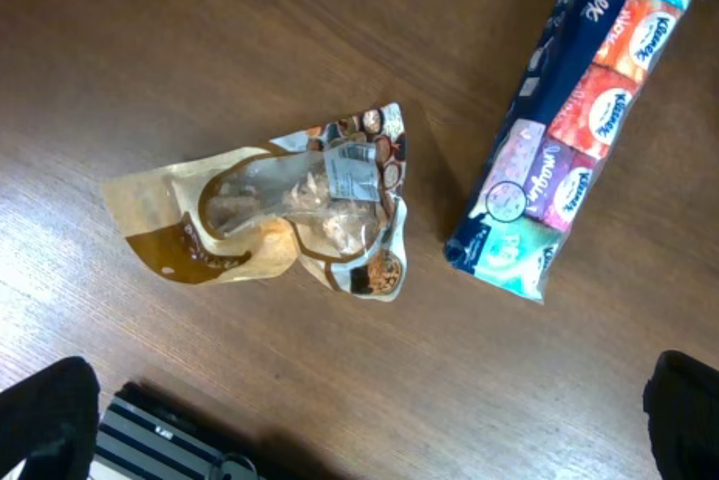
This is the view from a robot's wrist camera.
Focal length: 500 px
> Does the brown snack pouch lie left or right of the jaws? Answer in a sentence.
I'd say left.
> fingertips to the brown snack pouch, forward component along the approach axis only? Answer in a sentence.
That'd be 25cm.
